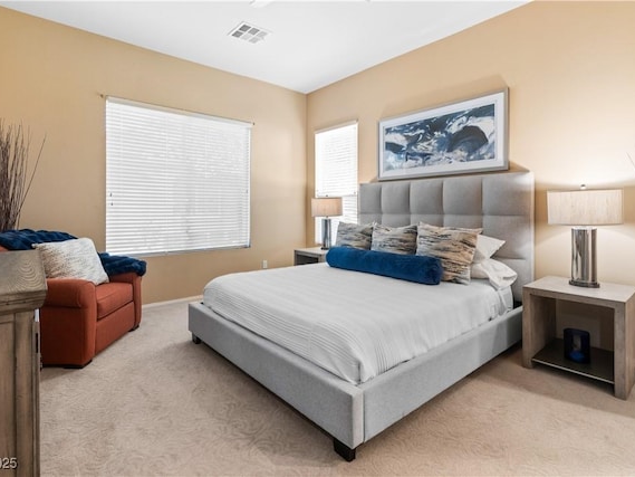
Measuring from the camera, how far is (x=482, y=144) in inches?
129

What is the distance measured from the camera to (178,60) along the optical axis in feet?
13.1

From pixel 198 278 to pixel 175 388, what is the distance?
7.26 ft

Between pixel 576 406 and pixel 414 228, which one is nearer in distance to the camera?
pixel 576 406

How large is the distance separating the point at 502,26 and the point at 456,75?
20.3 inches

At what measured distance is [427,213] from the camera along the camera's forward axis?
3.50 meters

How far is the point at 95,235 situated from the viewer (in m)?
3.53

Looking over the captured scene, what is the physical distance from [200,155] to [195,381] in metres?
2.84

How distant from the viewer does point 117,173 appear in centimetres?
365

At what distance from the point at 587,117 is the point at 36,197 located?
4800 mm

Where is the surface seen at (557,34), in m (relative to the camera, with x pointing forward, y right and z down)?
(2.81, 1.94, -1.65)

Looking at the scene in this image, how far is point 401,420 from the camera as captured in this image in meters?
1.88

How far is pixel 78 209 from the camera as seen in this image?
11.2ft

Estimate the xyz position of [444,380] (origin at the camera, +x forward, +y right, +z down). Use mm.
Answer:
(1982, 728, 813)

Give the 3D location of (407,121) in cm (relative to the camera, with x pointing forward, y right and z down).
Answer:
(383, 100, -130)

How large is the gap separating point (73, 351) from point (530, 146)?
3968mm

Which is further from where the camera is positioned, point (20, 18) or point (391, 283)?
point (20, 18)

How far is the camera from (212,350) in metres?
2.77

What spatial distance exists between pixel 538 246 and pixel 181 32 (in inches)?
155

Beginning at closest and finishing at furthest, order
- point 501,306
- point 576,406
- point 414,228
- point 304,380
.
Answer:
point 304,380
point 576,406
point 501,306
point 414,228

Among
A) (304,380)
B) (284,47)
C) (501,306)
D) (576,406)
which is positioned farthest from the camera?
(284,47)

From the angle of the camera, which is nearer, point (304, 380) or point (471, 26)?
point (304, 380)

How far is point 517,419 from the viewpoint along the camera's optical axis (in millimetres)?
1896
